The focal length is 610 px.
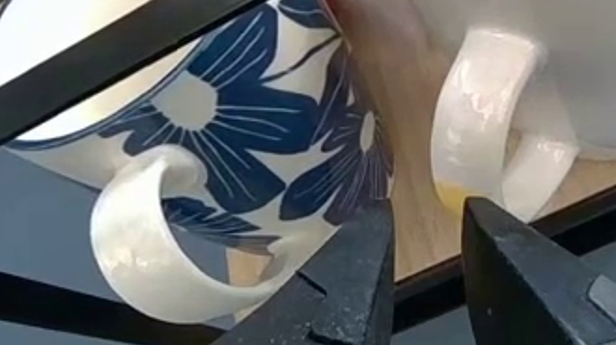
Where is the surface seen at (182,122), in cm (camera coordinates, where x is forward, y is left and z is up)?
(14.6, 2.9, 1.2)

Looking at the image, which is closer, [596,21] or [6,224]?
[596,21]

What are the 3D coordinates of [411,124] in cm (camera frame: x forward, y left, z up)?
(24.1, -4.2, 2.0)

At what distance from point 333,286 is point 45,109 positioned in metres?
0.068

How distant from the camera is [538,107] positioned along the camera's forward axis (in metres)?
0.161

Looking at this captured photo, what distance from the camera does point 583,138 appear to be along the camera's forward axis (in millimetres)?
173

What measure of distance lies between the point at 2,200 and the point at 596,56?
1.280ft

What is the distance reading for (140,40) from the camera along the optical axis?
0.109 m

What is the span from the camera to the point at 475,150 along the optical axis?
0.140m

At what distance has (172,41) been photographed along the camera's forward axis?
0.106m

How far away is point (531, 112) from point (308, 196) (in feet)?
0.228

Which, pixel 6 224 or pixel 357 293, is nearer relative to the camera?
pixel 357 293

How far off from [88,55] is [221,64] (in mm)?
33

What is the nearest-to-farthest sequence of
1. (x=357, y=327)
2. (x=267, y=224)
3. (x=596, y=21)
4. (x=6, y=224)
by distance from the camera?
(x=357, y=327)
(x=596, y=21)
(x=267, y=224)
(x=6, y=224)

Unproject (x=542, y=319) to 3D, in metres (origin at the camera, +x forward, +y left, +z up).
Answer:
(0.067, -0.027, -0.017)

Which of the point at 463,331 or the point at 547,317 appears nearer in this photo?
the point at 547,317

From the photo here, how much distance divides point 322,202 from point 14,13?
0.337 feet

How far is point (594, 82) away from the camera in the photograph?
0.486 ft

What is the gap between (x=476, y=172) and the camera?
0.143 m

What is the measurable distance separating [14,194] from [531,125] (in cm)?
35.6

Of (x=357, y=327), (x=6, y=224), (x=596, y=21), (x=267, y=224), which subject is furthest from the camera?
(x=6, y=224)

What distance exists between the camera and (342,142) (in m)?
0.185

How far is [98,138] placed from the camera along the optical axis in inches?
5.58
